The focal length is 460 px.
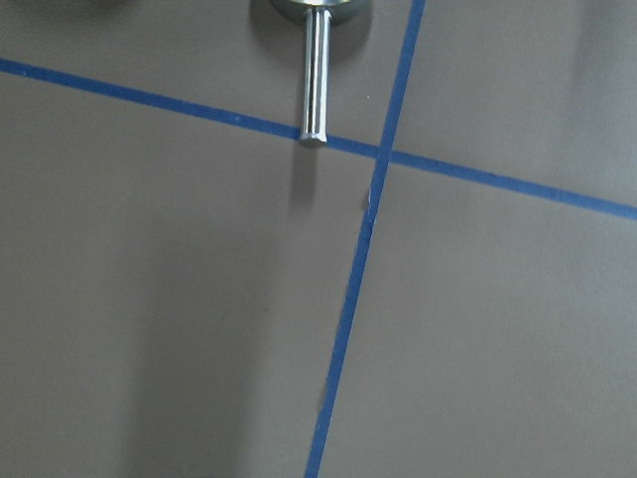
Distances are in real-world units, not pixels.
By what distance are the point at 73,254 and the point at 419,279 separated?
0.268m

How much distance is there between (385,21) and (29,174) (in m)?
0.303

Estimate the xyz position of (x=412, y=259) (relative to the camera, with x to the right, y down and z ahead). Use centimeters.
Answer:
(7.2, 1.7, 35.9)

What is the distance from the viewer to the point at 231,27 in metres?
0.363

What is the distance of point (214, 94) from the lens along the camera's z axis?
361 millimetres

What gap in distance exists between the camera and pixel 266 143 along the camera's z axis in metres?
0.360

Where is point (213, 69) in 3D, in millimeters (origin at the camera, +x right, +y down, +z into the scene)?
(-83, -132, 361)

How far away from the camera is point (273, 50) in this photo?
0.363 metres

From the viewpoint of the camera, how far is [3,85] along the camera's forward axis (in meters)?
0.357

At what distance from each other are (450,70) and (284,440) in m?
0.317

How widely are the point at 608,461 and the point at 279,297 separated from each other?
0.287 meters

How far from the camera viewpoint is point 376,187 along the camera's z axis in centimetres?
36.1

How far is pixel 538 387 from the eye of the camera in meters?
0.357

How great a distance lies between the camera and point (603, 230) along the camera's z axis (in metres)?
0.364

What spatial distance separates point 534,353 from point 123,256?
32.7cm

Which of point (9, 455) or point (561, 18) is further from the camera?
point (561, 18)

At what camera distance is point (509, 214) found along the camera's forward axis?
0.363 meters

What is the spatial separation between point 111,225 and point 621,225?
0.400m

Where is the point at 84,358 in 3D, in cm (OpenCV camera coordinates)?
(-17.9, 9.3, 35.0)
